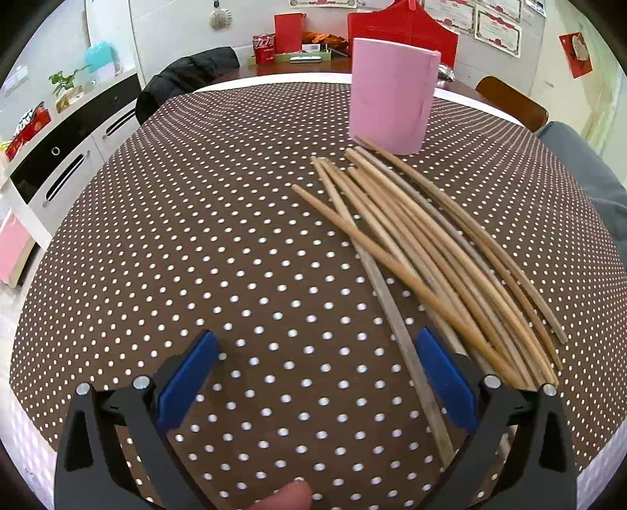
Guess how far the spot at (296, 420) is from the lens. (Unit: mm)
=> 96 millimetres
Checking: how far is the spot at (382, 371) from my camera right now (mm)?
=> 109 millimetres
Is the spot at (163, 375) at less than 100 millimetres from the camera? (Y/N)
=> Y
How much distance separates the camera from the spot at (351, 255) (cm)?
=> 14.9 centimetres
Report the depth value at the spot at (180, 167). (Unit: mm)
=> 215 millimetres
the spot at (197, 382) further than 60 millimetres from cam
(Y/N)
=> Y
